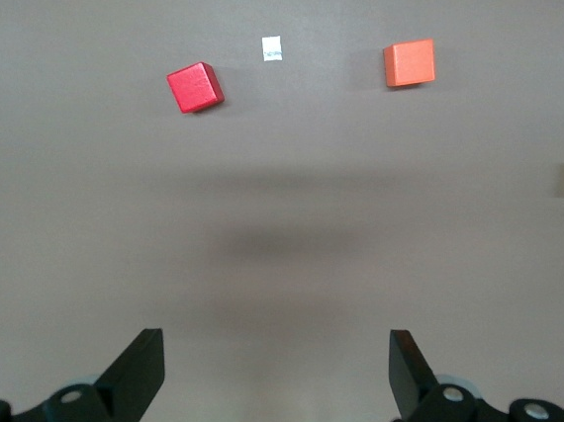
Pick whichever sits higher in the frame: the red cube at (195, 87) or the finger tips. the red cube at (195, 87)
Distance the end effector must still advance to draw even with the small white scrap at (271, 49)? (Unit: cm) about 36.1 cm
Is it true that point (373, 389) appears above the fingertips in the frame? no
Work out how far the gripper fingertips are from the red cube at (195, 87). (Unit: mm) about 384 mm
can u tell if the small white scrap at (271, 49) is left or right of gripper left
